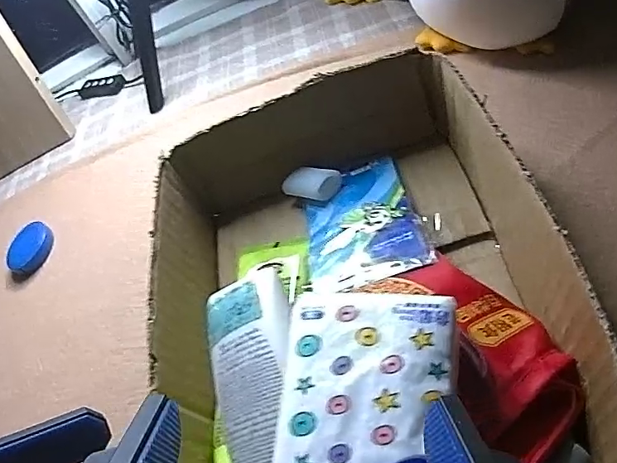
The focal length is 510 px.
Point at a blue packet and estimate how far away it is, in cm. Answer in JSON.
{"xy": [368, 234], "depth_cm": 24.6}
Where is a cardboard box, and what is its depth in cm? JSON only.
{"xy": [410, 108], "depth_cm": 27.9}
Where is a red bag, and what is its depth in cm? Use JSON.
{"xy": [520, 388], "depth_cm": 16.8}
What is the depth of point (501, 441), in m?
0.17
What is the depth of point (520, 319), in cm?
19.2
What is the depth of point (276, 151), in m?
0.29
